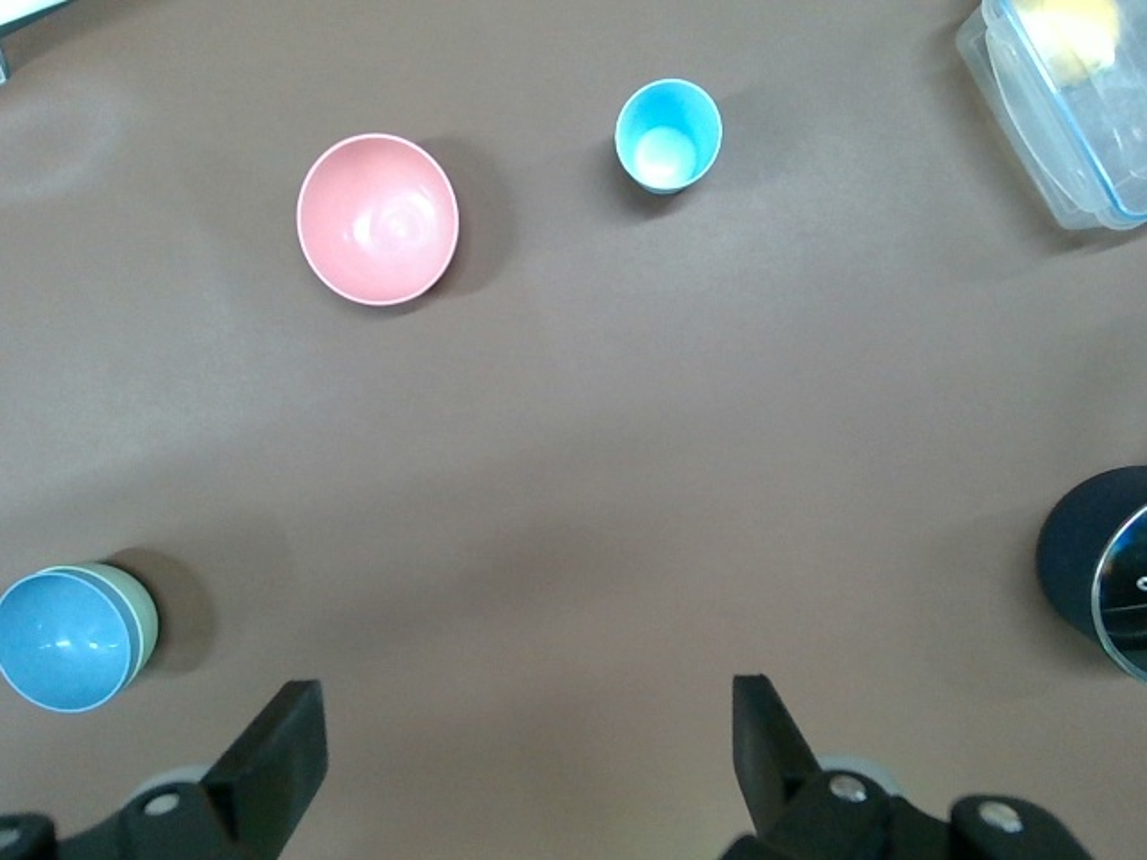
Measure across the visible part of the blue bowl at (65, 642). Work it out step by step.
Real size ≈ 13.0 cm
Opposite edges: (69, 572), (69, 712)
Size in the image = 712 − 572 = 140 px
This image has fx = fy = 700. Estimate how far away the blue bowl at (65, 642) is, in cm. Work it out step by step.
Distance = focal length × real size ÷ size in the image = 700 × 13.0 ÷ 140 = 65.0 cm
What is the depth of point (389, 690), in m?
0.686
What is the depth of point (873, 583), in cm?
62.1
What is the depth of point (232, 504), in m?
0.672
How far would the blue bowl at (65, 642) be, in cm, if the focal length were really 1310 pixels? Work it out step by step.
Distance = focal length × real size ÷ size in the image = 1310 × 13.0 ÷ 140 = 121.6 cm
